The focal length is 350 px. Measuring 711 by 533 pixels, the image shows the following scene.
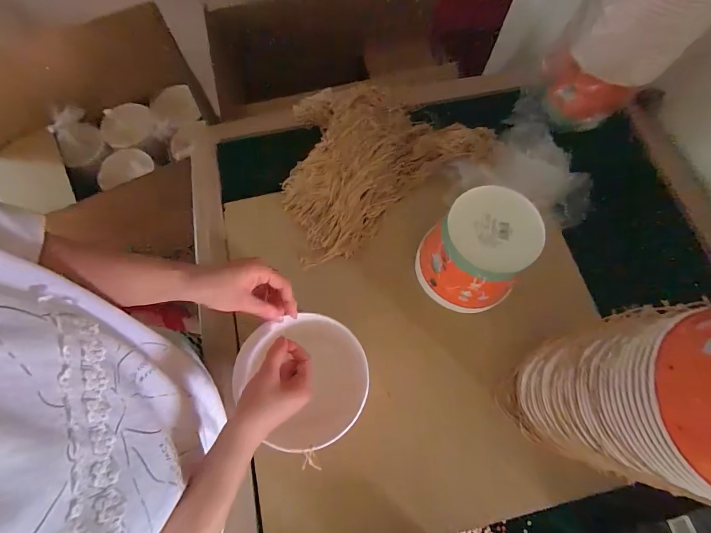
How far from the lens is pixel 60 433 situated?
239 millimetres

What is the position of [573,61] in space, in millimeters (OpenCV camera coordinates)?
(368, -346, 590)

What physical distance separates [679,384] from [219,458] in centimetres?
42.0

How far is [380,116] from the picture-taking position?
0.637 m

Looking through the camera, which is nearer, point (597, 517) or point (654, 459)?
point (654, 459)

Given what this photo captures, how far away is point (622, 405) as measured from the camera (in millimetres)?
336

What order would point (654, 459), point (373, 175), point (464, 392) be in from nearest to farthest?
point (654, 459), point (464, 392), point (373, 175)

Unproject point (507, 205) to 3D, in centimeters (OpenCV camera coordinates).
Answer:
(20.9, -8.4, 48.1)

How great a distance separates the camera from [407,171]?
2.127ft

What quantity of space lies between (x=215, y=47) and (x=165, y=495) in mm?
717

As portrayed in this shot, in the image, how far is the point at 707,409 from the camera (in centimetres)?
26.4

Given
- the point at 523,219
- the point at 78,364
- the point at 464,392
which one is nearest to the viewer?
the point at 78,364

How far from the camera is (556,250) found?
0.564 m

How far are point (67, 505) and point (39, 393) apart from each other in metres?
0.075

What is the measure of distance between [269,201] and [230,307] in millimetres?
303

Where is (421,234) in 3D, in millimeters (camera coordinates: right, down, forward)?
(114, -57, 608)

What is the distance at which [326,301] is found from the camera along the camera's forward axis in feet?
1.992

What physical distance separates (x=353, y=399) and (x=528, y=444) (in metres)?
0.269

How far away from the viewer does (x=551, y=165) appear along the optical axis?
1.846ft

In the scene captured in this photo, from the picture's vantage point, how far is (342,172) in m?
0.621

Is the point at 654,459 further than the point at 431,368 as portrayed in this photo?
No

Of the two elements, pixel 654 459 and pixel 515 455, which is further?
pixel 515 455

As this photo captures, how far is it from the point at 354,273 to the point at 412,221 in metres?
0.137
